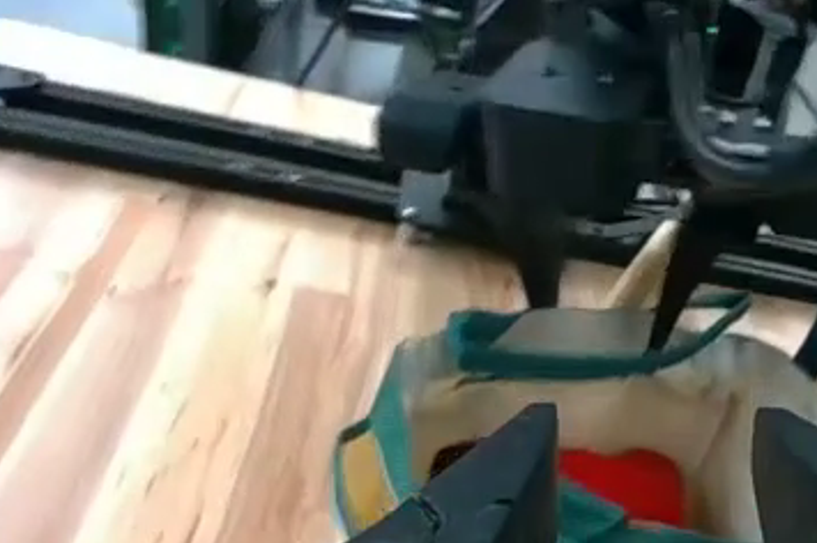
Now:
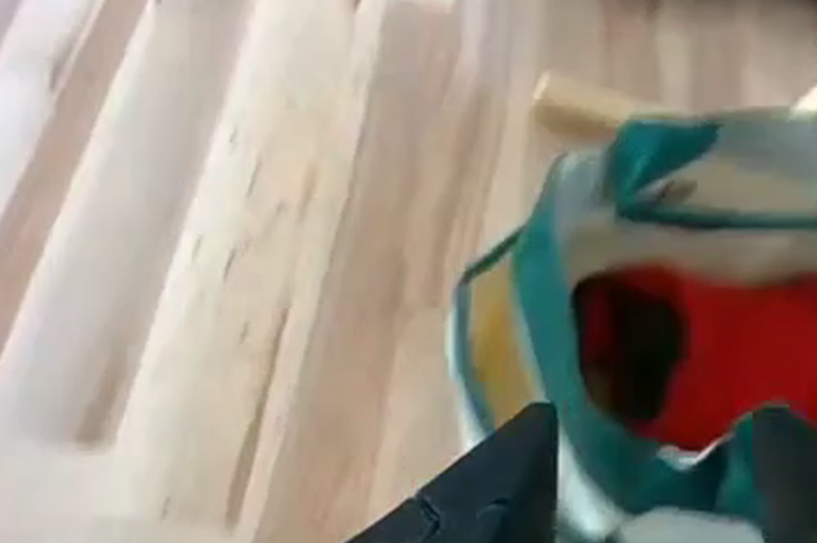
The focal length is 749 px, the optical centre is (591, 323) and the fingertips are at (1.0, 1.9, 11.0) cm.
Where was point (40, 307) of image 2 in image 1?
out of view
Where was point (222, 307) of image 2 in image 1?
[140, 518]
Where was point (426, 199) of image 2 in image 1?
[321, 429]
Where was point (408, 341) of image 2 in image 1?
[304, 535]
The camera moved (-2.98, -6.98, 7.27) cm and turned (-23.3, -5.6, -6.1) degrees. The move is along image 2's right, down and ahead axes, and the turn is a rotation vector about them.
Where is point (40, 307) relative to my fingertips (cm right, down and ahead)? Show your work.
Same point in image 1: out of view, so can't triangulate
Depth ≈ 27.1 cm
Right of the camera ≈ -20.2 cm
Down from the camera ≈ -0.6 cm
From the fingertips = (right, down, depth) - fingertips = (-20.2, -0.6, 27.1) - (1.0, 1.9, 11.0) = (-21.2, -2.5, 16.1) cm
If I closed now, would that point be between the fingertips? no
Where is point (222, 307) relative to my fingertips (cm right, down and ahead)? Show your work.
Same point in image 1: (140, 518)
Lens distortion: small
With the camera's turn undone = (140, 518) rotated by (23.3, 5.6, 6.1) degrees = (237, 164)
Disparity in y = 164 - 307 = -143 px
Pixels from centre = 164 - 323 = -159 px
Depth = (focal length · move down - pixels from centre · move ahead) / disparity = (749 · (-6.98) - (-159) · 7.27) / (-143) = (-5228.02 - (-1155.93)) / (-143) = -4072.09 / (-143) = 28.5 cm
Right of the camera ≈ -14.2 cm
Down from the camera ≈ -0.6 cm
From the fingertips = (right, down, depth) - fingertips = (-14.2, -0.6, 28.5) - (1.0, 1.9, 11.0) = (-15.2, -2.5, 17.5) cm
If I closed now, would that point be between the fingertips? no
